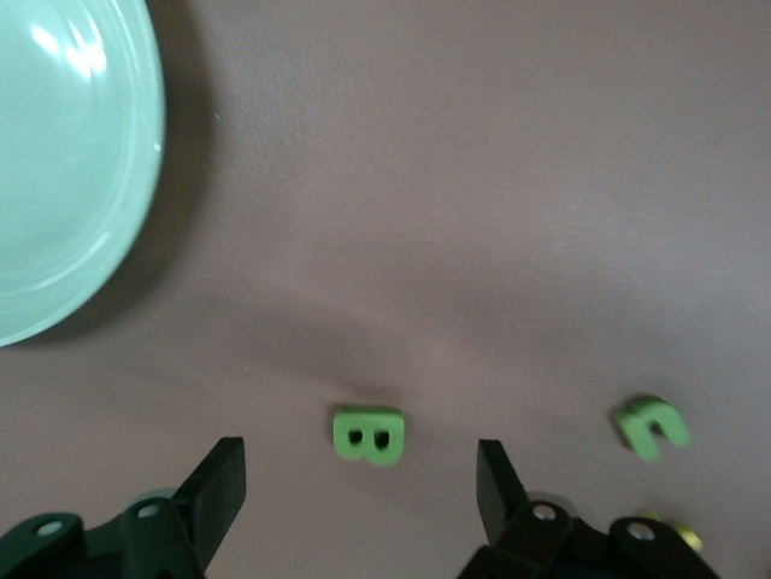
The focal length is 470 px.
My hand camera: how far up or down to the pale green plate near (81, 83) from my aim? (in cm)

14 cm up

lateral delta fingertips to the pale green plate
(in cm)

11 cm left

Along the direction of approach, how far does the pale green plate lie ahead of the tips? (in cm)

3 cm

